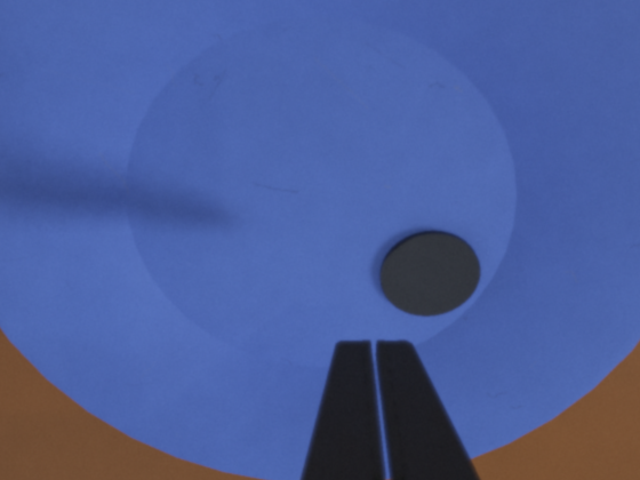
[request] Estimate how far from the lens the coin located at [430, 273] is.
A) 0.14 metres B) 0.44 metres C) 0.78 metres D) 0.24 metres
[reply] A
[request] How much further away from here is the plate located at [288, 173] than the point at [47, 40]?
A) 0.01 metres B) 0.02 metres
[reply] B
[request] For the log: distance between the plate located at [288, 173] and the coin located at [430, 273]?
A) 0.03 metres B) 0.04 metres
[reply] B
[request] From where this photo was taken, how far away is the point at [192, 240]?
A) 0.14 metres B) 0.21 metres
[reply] A
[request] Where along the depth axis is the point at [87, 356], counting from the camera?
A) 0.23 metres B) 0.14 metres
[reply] B
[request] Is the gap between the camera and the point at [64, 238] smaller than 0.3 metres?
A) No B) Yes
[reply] B
